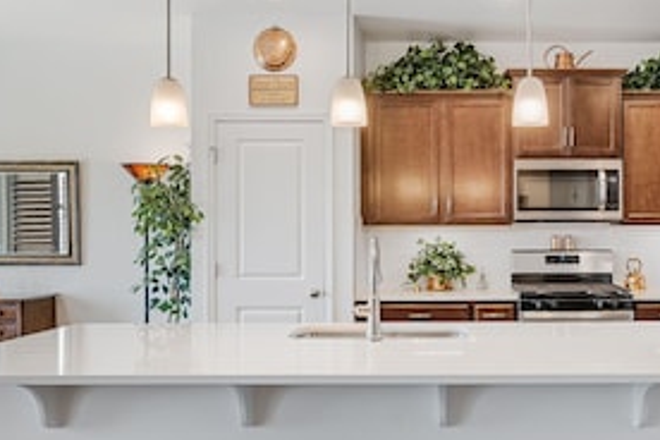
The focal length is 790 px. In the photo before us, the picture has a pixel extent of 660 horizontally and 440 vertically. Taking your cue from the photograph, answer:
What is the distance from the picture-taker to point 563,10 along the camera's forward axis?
188 inches

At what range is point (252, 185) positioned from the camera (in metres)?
5.26

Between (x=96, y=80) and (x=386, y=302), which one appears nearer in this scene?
(x=386, y=302)

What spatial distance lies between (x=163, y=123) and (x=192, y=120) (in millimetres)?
2167

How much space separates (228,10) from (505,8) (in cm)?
175

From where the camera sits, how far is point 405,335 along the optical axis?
3.13m

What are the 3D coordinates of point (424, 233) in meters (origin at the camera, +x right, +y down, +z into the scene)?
(0.70, 0.09, 5.66)

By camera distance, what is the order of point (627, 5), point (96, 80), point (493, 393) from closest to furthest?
point (493, 393), point (627, 5), point (96, 80)

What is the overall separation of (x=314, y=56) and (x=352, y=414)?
2.98 m

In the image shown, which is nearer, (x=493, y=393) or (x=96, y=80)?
(x=493, y=393)

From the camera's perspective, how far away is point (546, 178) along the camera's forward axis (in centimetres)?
523

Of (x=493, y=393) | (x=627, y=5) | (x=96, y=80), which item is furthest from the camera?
(x=96, y=80)

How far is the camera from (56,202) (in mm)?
6321

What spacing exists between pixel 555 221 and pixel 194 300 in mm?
2425

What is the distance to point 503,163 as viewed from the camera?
5.25 m

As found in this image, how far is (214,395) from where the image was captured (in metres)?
2.83

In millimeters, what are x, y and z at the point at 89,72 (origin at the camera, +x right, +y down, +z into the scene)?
(-1733, -1097, 6295)

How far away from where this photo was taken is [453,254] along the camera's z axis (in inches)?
217

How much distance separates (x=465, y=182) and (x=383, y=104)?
77 centimetres

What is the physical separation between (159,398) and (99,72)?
398cm

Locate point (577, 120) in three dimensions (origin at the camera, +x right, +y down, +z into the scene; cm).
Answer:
(168, -68, 515)

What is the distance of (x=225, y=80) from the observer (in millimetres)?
5281

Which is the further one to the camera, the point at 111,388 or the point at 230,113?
the point at 230,113
